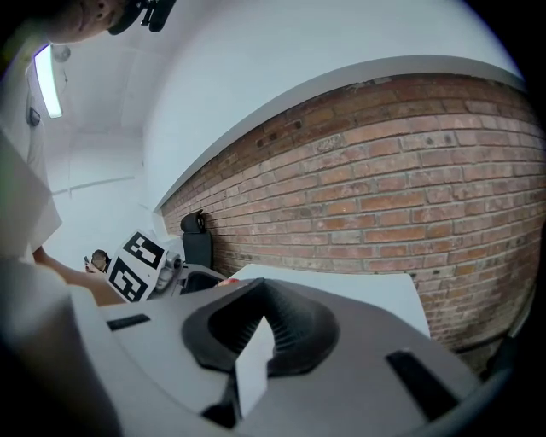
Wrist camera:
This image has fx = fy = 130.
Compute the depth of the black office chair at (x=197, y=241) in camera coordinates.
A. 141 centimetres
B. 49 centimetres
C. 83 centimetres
C
